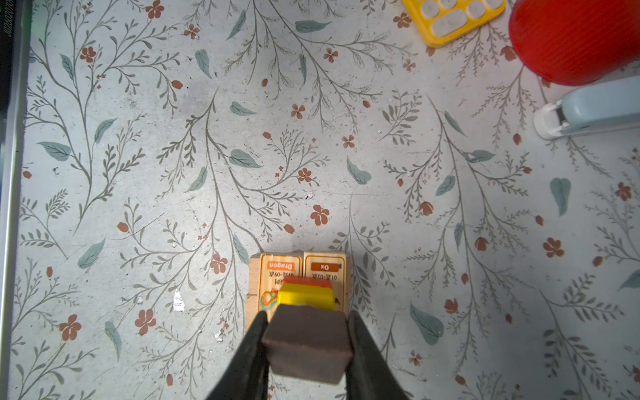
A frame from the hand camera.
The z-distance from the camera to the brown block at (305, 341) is 8 centimetres.
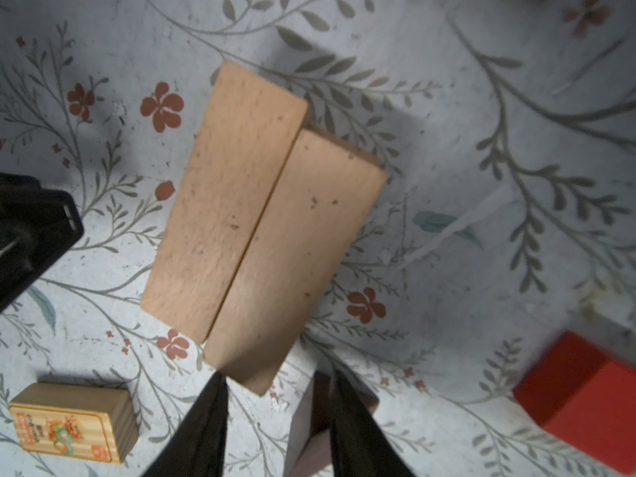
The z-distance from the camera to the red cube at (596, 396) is 9 centimetres.
